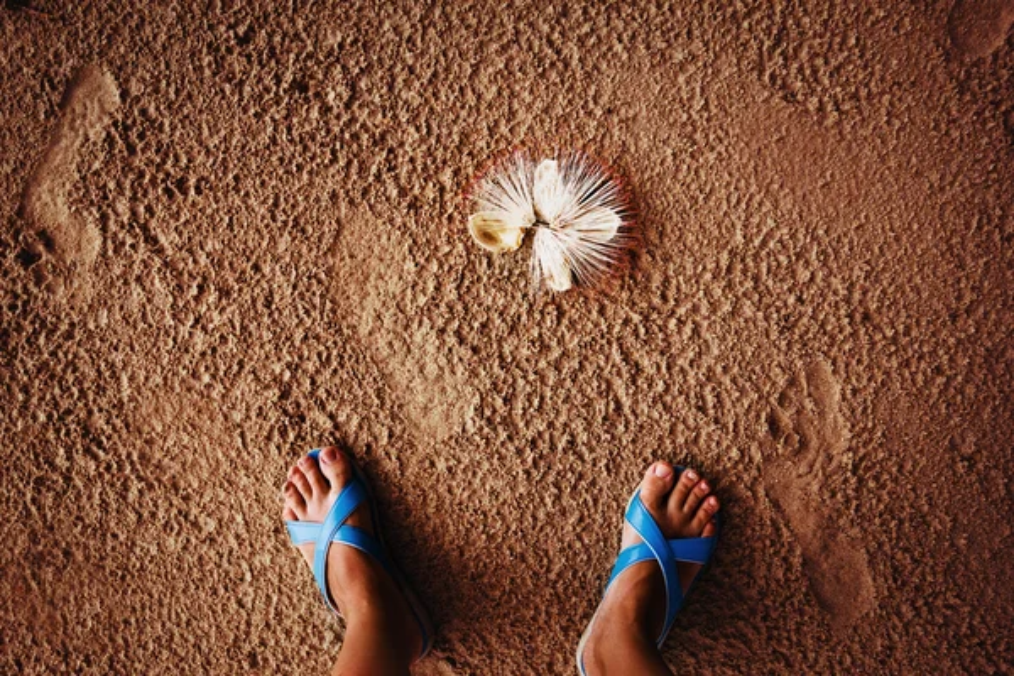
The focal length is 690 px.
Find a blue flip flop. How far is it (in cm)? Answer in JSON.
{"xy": [354, 541], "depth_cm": 68.0}
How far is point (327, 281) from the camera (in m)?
0.690
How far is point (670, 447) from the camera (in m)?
0.676
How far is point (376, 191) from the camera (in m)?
0.682
